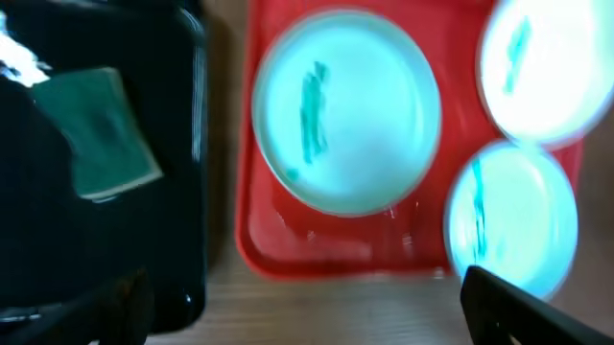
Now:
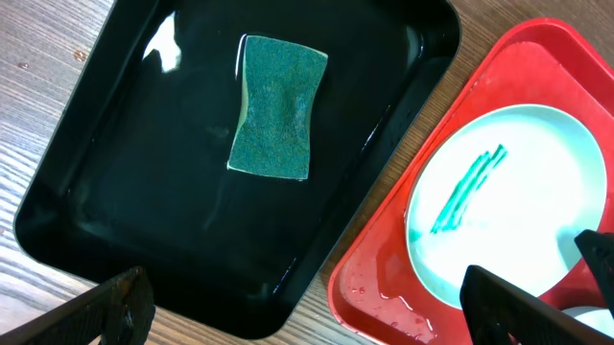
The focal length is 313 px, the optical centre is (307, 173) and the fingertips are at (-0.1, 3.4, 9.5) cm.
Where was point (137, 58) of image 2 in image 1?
out of view
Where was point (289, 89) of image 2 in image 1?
[94, 110]
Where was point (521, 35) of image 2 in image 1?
out of view
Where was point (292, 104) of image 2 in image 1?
[106, 119]
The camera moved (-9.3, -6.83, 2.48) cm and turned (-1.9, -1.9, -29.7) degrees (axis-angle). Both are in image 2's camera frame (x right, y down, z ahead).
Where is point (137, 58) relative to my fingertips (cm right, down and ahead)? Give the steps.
In image 1: out of view, so can't triangulate
Estimated depth ~ 20.8 cm
Right of the camera ~ -11.5 cm
Down from the camera ~ -7.7 cm
From the fingertips = (right, down, depth) - fingertips = (-11.5, -7.7, 20.8) - (-0.1, 3.4, 9.5) = (-11.4, -11.1, 11.3) cm
Between the fingers? no
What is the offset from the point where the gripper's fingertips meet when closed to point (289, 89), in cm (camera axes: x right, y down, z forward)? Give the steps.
In image 1: (94, 110)
Lens distortion: small
Without the rotation = (94, 110) rotated by (1.9, 1.9, 29.7) degrees = (167, 7)
Disparity in x = 167 - 289 = -122 px
Pixels from centre = 167 - 307 = -140 px
Depth = (focal length * move right - pixels from centre * move ahead) / disparity = (313 * (-9.3) - (-140) * 2.48) / (-122) = (-2910.9 - (-347.2)) / (-122) = -2563.7 / (-122) = 21.0 cm
Right of the camera = (x - centre x) * depth / focal length = (289 - 307) * 21.0 / 313 = -1.2 cm
Down from the camera = (y - centre y) * depth / focal length = (89 - 173) * 21.0 / 313 = -5.6 cm
From the fingertips = (right, down, depth) - fingertips = (-1.2, -5.6, 21.0) - (-0.1, 3.4, 9.5) = (-1.1, -9.0, 11.5) cm
Between the fingers? no
